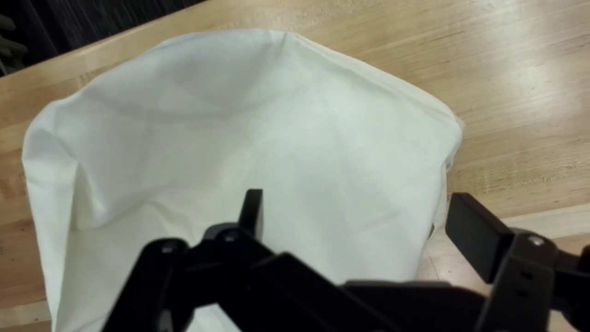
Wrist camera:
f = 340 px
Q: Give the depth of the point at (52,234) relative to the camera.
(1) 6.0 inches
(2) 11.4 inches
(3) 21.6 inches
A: 2
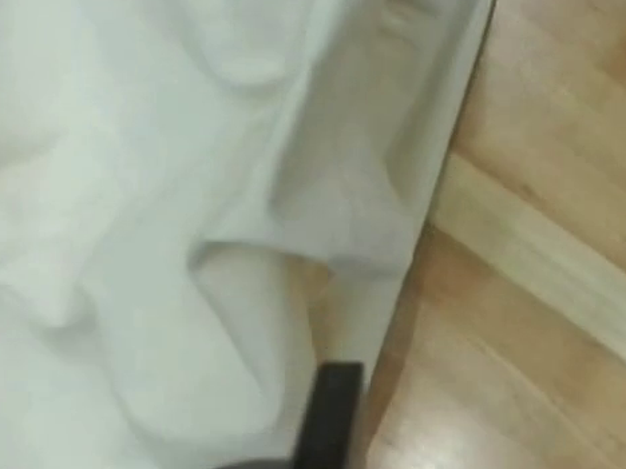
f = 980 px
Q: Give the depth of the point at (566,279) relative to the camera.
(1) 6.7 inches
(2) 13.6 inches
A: 2
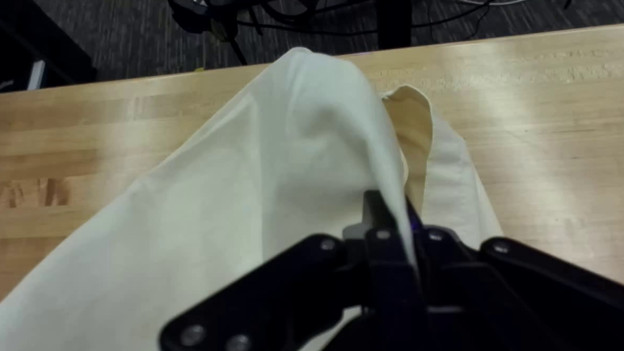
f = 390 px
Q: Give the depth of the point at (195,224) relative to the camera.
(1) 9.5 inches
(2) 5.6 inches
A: 1
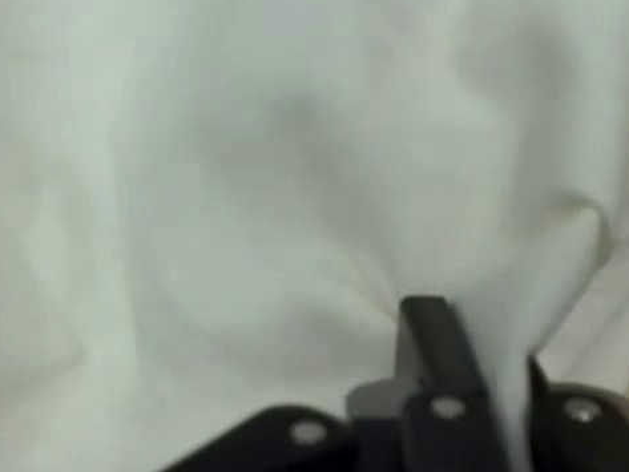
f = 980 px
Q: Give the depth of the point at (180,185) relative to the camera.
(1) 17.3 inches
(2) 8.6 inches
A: 2
